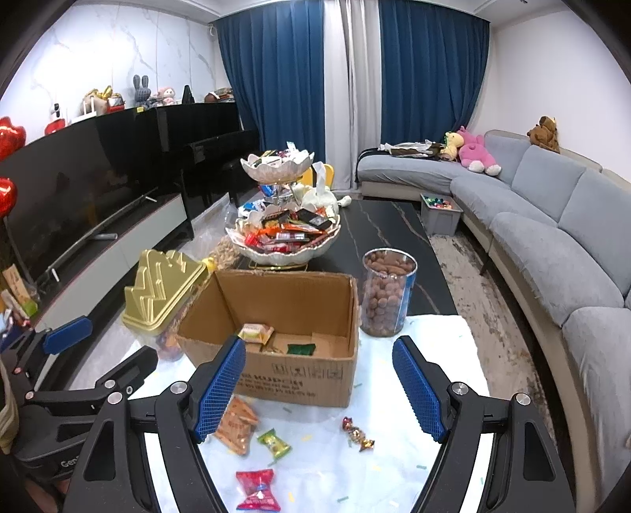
Operator: Depth of point (x=527, y=274) from the viewer? Reply in plain English.
Robot: Relative to the camera, point (x=527, y=274) sits at a depth of 0.7 m.
Operator: Using depth, how far is point (x=337, y=145) from point (x=413, y=180)? Reply in plain English.
Robot: The distance of point (x=337, y=145) from point (x=413, y=180) is about 1.0 m.
Operator: Is point (x=240, y=174) in front of point (x=427, y=401), as seen from the camera? (yes/no)
Robot: No
Operator: At what distance from the camera does point (x=413, y=180) appear? Reply in plain English.
Robot: The scene depth at point (x=413, y=180) is 1.7 m.
Operator: Looking at this photo, what's the depth of point (x=321, y=150)? Reply in plain English.
Robot: The camera is separated from point (x=321, y=150) by 2.3 m.
